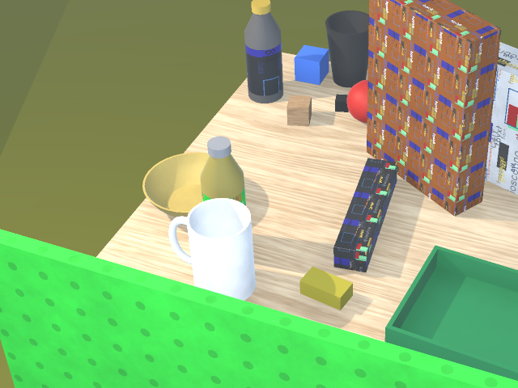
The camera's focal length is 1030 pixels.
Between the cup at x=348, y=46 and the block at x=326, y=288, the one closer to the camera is the block.
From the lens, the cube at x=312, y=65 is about 1.70 metres away.
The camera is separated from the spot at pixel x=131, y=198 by 2.87 metres.
